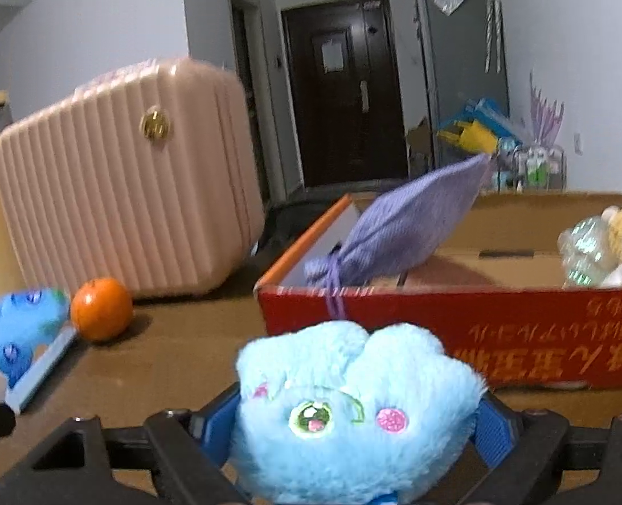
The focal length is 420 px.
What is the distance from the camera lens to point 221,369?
0.298m

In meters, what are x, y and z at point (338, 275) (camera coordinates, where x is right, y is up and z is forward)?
(0.015, -0.012, 0.227)

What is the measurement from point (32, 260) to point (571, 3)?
6.210 ft

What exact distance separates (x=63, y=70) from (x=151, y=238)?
303.9 cm

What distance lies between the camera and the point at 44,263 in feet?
1.428

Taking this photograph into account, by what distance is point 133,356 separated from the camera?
33.7 centimetres

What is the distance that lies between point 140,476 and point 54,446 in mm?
144

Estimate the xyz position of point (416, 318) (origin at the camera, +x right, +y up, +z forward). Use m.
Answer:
(0.054, -0.034, 0.213)

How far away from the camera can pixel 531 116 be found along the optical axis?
2.080m

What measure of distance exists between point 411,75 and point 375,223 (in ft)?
14.892

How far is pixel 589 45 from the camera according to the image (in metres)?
1.208

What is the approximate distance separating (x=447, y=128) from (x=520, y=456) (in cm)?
276.2

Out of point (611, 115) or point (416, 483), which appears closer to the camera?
point (416, 483)

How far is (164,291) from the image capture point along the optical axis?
0.420 metres

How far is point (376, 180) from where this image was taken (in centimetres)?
472.4

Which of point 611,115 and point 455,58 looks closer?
point 611,115

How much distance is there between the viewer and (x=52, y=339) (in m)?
0.329

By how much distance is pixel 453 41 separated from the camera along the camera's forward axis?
2.491 m

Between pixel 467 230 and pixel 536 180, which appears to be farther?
pixel 536 180

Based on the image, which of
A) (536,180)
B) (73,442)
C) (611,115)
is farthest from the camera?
(536,180)

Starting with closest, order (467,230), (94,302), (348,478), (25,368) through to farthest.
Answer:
(348,478) → (25,368) → (94,302) → (467,230)

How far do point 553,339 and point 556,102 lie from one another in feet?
6.396

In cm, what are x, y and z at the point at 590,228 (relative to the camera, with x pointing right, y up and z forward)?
(21.9, 2.4, 28.3)
